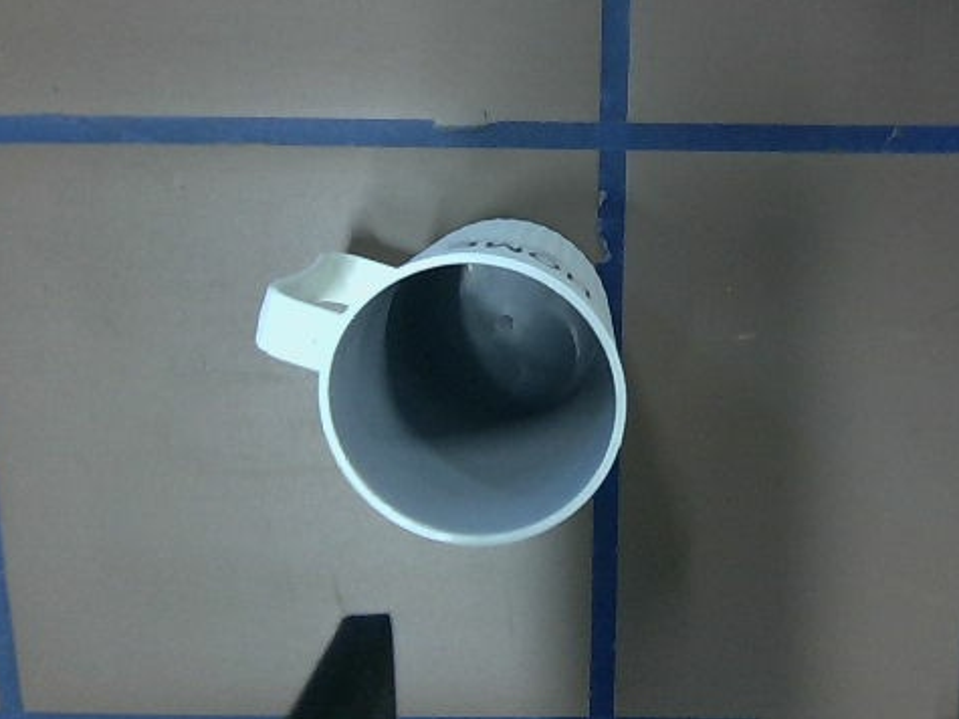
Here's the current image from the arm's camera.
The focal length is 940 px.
How far does the cup at pixel (465, 360) sit to either side of the jaws, in centimetres? Roughly is fine.
6 cm left

The cup at pixel (465, 360): how far in front of the fingers, along the direction the hand points, in centimetres? Roughly is fine.
19 cm

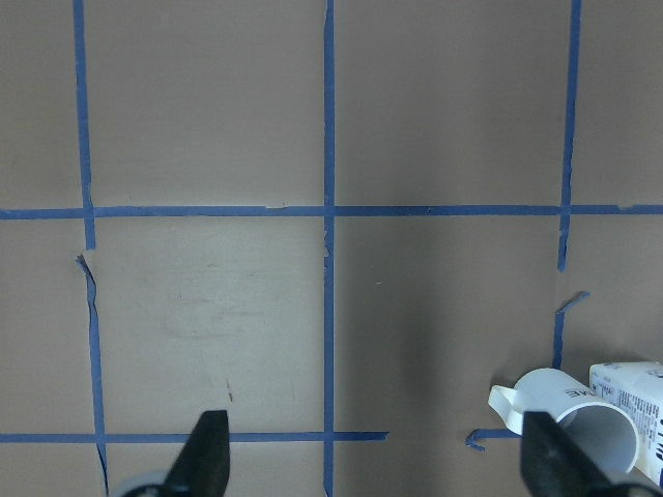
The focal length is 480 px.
How far does the cup at pixel (597, 425) sit to either side of the jaws, in centimetres? Roughly is fine.
24 cm right

The cup at pixel (597, 425): how far in front of the fingers, along the direction the hand points, in centimetres? Roughly is fine.
29 cm

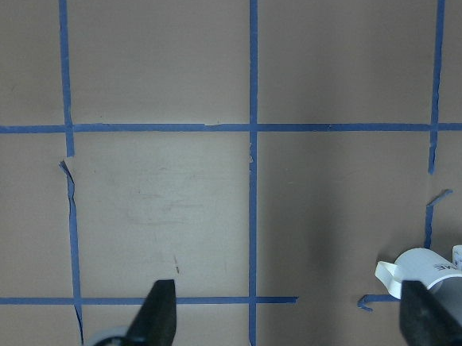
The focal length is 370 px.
How far does the cup at pixel (460, 294) sit to either side of the jaws, in centimetres? Roughly is fine.
24 cm right

The cup at pixel (460, 294): how far in front of the fingers, along the direction the hand points, in centimetres? Roughly is fine.
29 cm

